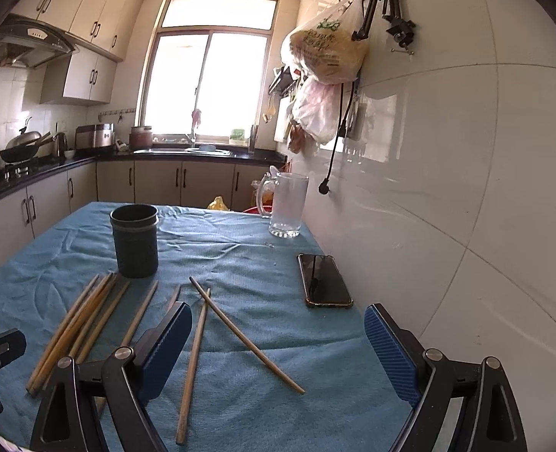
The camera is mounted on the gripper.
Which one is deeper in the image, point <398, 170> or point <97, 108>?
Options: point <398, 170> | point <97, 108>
point <97, 108>
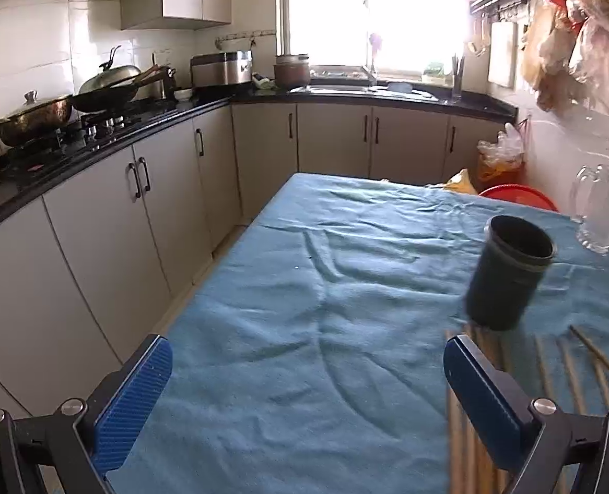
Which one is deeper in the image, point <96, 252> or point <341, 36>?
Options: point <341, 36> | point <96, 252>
point <341, 36>
